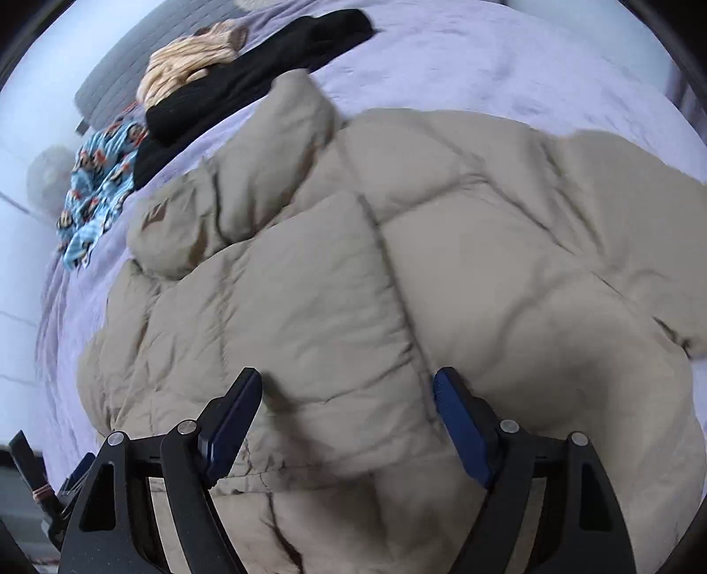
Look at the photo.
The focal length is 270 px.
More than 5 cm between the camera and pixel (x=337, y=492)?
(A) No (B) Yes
(B)
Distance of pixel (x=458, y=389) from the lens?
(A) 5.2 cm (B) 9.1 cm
(B)
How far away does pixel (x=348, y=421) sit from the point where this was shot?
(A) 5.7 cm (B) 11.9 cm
(B)
